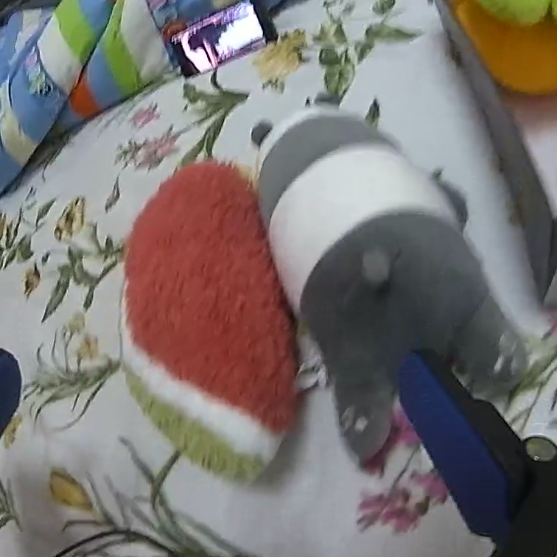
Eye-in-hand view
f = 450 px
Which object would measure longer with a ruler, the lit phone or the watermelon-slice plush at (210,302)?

watermelon-slice plush

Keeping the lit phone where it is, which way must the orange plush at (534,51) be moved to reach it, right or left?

left

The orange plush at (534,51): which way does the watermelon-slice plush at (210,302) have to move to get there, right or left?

right

